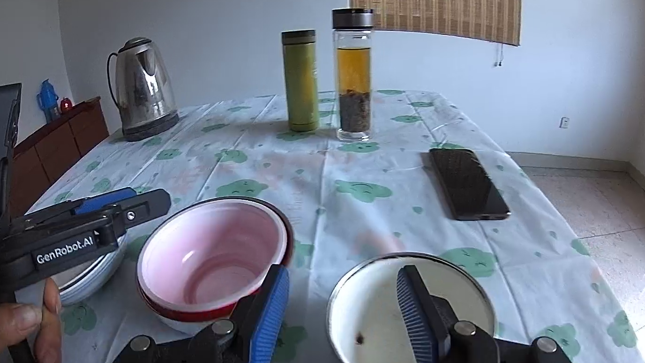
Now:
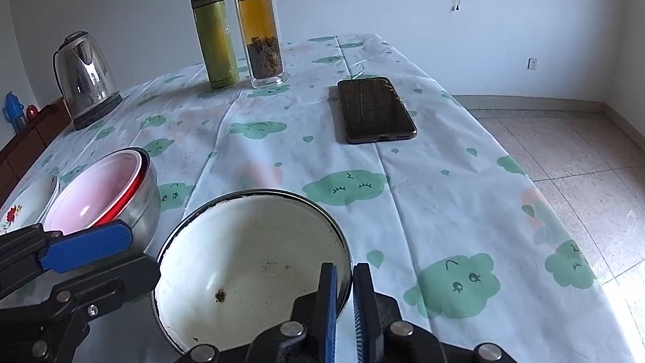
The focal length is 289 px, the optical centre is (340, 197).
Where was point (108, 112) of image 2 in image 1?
[166, 130]
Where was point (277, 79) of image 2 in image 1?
[364, 135]
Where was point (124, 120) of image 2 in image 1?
[190, 144]
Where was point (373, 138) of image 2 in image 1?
[477, 216]
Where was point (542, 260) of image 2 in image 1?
[605, 327]
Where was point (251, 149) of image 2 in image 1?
[365, 214]
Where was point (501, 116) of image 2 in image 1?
[531, 174]
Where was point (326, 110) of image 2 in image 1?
[425, 180]
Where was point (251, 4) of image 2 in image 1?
[349, 55]
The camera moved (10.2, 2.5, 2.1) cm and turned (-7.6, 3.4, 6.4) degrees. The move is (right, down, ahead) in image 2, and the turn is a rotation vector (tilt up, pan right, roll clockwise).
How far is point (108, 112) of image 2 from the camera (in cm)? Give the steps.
In image 1: (166, 130)
Lens distortion: too large to triangulate
Depth by eye ≈ 52.1 cm
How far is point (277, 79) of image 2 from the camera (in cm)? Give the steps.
In image 1: (364, 135)
Lens distortion: too large to triangulate
Depth by eye ≈ 43.9 cm
